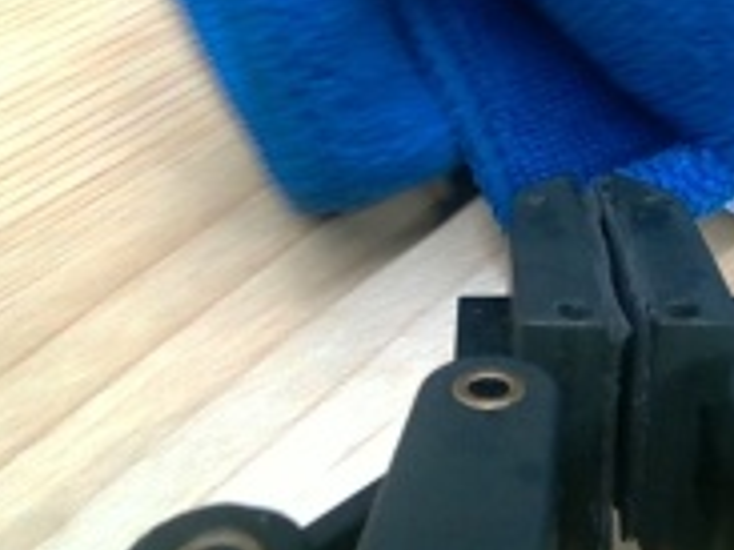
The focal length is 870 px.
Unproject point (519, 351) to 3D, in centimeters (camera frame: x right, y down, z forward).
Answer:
(1.4, 0.7, 7.8)

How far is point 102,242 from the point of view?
0.129 meters

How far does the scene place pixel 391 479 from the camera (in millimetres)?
64

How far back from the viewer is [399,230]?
0.412 ft

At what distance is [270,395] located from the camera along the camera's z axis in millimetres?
117

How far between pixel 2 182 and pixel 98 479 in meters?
0.048

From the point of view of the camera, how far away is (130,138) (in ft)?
0.446

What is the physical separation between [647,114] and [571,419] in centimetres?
4.9

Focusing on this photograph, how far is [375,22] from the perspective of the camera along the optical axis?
0.118m

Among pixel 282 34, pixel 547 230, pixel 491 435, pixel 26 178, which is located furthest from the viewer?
pixel 26 178

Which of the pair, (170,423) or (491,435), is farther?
(170,423)

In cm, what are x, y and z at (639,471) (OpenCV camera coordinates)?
(2.5, 1.8, 7.8)

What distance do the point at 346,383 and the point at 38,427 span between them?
0.039 m

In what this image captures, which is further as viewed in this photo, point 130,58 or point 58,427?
point 130,58

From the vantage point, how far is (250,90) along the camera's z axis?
0.118m

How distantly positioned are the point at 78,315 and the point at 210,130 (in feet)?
0.108

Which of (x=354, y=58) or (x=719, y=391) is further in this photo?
(x=354, y=58)

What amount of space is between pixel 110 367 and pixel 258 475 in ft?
0.082

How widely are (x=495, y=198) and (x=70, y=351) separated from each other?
0.059 meters

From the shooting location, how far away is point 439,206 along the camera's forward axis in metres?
0.127

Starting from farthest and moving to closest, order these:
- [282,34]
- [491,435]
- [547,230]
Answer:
[282,34], [547,230], [491,435]

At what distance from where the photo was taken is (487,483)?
62 mm

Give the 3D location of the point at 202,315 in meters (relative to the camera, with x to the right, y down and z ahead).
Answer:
(-0.022, 0.005, 0.123)
